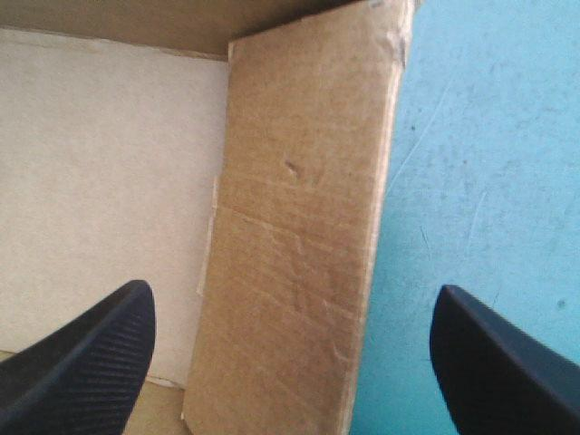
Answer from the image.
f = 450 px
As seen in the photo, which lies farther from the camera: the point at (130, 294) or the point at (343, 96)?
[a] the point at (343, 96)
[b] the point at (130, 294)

[a]

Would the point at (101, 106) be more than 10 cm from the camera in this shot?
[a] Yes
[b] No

[a]

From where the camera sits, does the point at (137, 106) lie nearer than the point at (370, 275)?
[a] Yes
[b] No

[b]

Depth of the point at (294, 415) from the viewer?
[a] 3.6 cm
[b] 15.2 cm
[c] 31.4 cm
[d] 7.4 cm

[b]

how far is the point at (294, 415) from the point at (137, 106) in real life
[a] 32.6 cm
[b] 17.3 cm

[b]

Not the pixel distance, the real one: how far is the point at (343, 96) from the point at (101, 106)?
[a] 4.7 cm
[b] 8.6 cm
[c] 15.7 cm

[c]

